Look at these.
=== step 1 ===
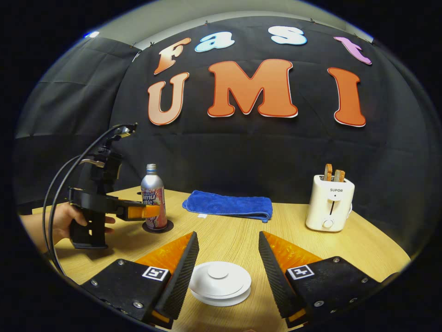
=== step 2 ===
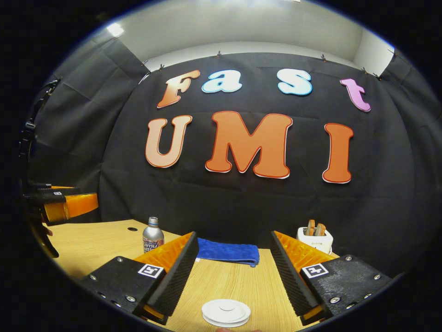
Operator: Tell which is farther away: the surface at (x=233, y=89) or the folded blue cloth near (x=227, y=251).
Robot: surface at (x=233, y=89)
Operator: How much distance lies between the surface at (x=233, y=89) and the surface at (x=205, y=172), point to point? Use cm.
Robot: 52.0
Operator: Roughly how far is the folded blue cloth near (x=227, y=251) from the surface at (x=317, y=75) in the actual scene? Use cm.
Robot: 118.0
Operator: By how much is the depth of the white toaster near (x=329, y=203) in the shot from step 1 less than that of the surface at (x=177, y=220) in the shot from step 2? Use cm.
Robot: 38.1
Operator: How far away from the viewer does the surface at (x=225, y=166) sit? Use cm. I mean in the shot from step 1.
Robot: 61.1
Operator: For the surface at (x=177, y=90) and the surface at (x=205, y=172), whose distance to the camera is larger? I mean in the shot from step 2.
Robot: surface at (x=177, y=90)
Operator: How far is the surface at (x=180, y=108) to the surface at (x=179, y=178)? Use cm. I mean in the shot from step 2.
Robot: 44.2
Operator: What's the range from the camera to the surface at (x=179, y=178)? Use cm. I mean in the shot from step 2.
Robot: 67.9
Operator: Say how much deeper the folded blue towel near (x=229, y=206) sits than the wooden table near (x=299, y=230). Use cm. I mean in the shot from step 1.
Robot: 18.3
